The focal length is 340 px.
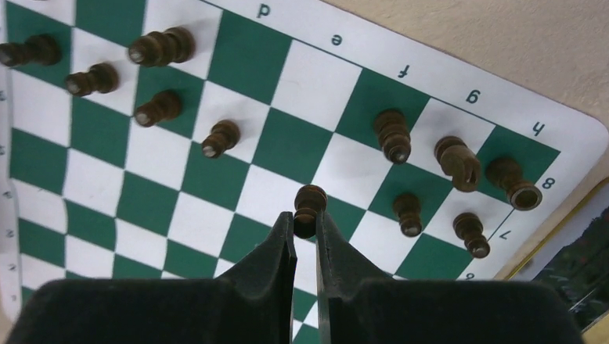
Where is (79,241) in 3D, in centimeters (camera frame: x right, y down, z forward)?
(-16.5, 5.1, 24.7)

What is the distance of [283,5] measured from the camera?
163 mm

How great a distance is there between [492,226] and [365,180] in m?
0.080

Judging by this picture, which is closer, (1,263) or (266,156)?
(266,156)

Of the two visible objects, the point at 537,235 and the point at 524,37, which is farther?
the point at 537,235

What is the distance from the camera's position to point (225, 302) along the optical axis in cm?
3.5

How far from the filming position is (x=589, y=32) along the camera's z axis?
15.1 centimetres

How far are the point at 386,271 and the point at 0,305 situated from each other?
331 mm

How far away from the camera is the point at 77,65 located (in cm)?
19.0

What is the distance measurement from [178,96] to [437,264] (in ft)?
0.607

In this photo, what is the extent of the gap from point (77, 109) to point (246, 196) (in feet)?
0.366

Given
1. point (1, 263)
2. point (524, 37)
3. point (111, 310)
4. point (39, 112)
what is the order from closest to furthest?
1. point (111, 310)
2. point (524, 37)
3. point (39, 112)
4. point (1, 263)

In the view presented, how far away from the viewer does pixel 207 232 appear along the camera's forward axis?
0.226m

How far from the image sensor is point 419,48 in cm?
16.2

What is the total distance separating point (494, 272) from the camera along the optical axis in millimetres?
208

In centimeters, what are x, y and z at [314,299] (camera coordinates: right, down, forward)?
(0.7, 9.1, 23.9)

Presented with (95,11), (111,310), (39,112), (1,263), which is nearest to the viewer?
(111,310)

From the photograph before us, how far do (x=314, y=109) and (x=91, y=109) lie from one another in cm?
13.1

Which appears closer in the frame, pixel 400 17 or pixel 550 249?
pixel 400 17

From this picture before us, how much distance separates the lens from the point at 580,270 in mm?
165

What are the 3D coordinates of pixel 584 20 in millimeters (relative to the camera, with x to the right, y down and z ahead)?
(123, -67, 149)

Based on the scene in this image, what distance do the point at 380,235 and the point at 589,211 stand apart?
111mm

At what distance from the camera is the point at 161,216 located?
0.741 feet
